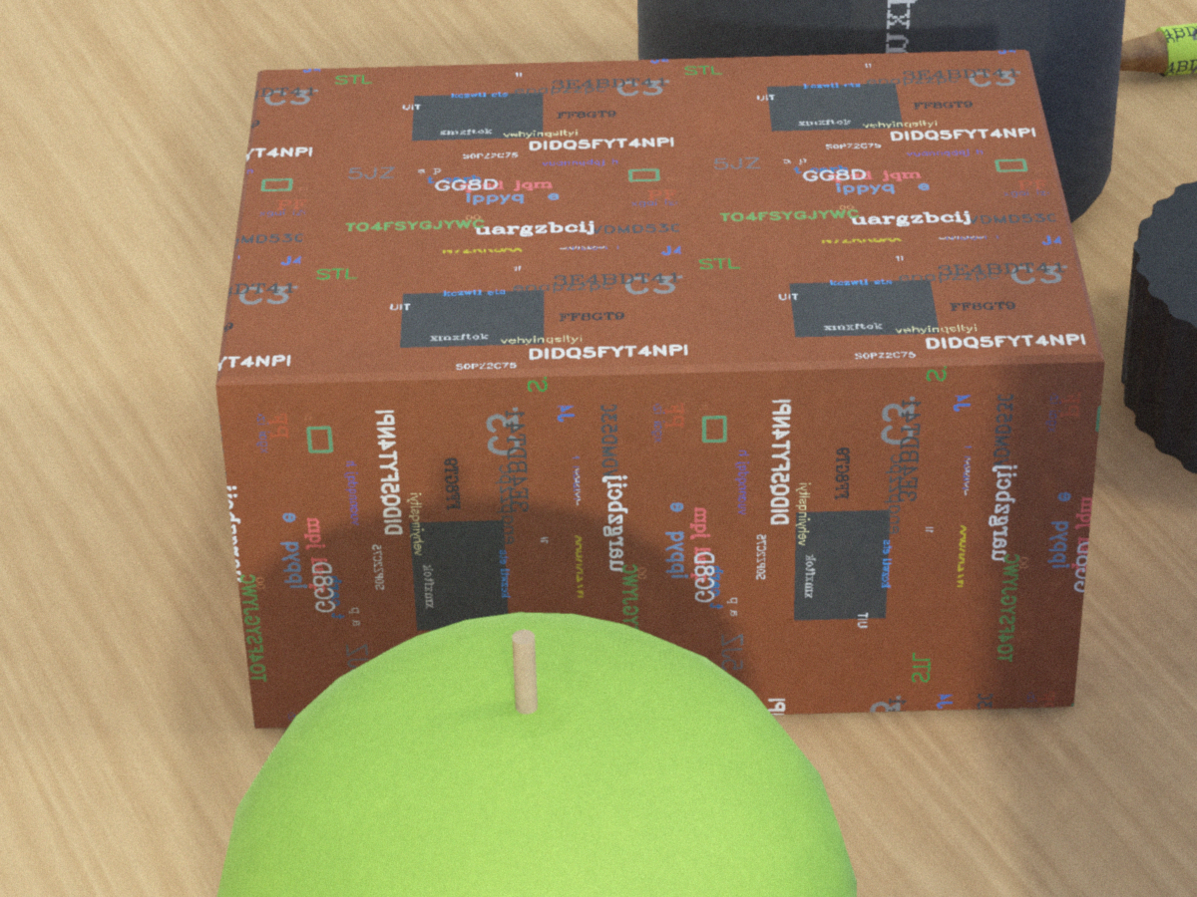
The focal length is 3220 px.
Work out how far pixel 408,726 is from the camera's viewpoint. No need to be exact.

0.36 metres.

Work out how far pixel 336,471 is from the camera's viewpoint. No need to be exact.

0.43 metres.

Work out how far pixel 382,238 is from the camera's viewpoint. No need to be exact.

0.45 metres.

Work out how far the box at 665,371 is from the camera's viewpoint. No need to be exact.

0.42 metres.

